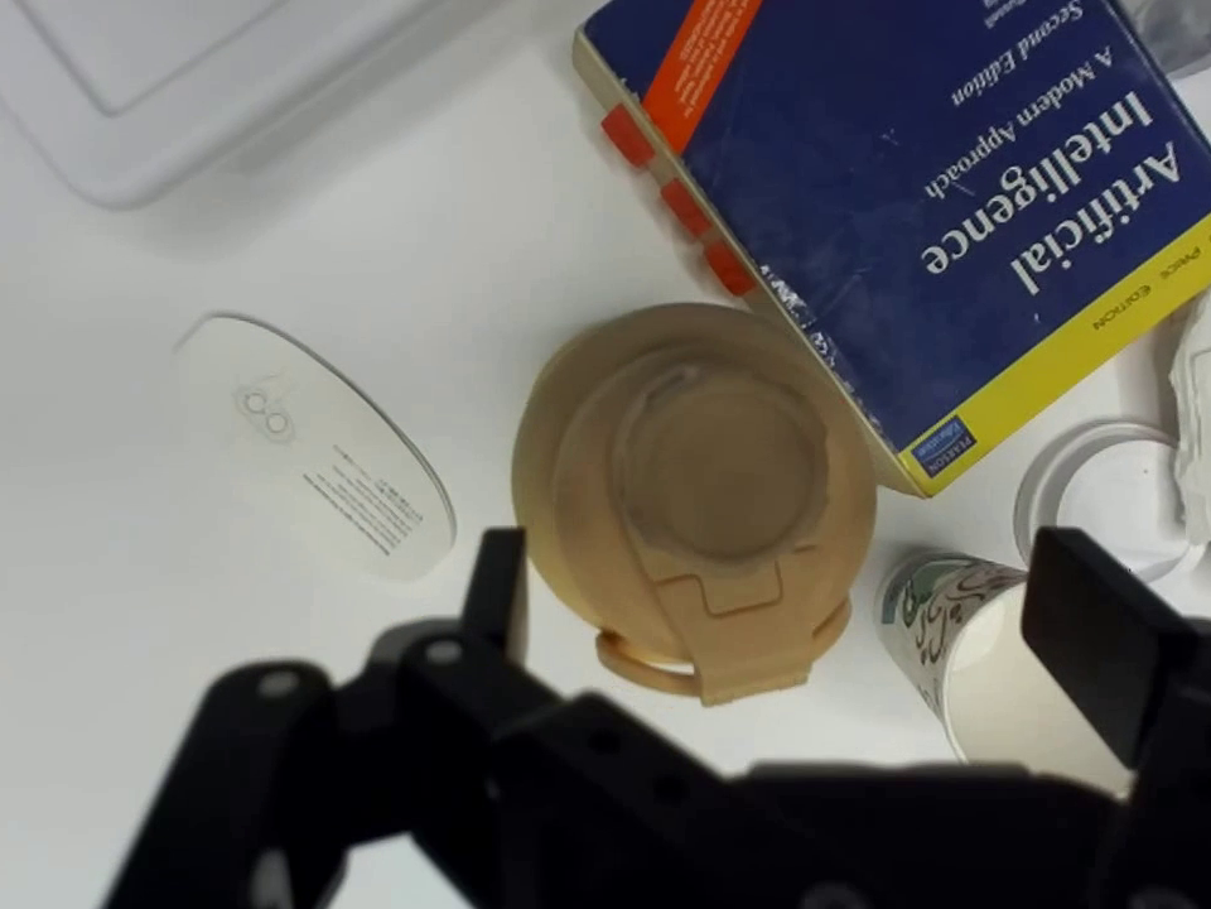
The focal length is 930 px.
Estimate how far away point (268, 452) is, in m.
0.42
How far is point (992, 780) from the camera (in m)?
0.10
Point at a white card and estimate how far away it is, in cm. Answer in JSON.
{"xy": [309, 446], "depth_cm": 42.1}
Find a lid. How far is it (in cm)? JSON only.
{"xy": [1100, 481], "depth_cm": 42.6}
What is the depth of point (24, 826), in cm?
44.5
